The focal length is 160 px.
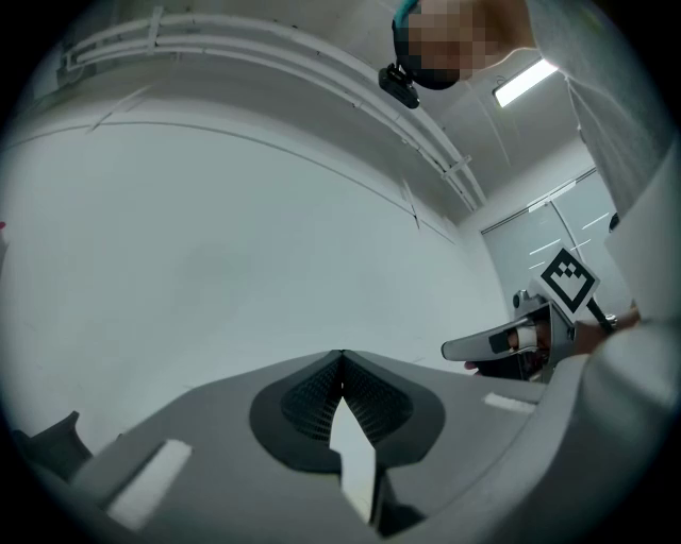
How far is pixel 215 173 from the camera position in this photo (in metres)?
0.507

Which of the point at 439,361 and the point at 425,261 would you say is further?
the point at 425,261

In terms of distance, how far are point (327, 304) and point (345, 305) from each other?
79mm

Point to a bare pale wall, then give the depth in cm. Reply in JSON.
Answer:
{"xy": [214, 245], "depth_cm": 43.8}

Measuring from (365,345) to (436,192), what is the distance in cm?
263.9

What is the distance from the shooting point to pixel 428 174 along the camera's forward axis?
6.325 feet

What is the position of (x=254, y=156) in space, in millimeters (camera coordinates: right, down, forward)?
(-416, -558, 640)

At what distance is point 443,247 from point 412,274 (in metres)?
0.793

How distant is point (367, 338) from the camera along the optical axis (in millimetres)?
615

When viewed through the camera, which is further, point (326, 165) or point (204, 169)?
point (326, 165)

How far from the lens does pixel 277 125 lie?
0.827m

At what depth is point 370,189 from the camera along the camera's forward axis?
1055 millimetres

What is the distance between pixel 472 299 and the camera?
4.841 ft

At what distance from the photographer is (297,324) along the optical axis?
0.497m

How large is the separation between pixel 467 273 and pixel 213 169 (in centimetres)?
240.5

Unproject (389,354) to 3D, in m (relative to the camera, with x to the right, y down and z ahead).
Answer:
(0.222, 0.374, 0.644)

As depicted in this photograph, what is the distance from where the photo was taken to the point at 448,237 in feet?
5.362

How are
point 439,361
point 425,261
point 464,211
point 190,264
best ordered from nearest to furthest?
point 190,264 → point 439,361 → point 425,261 → point 464,211
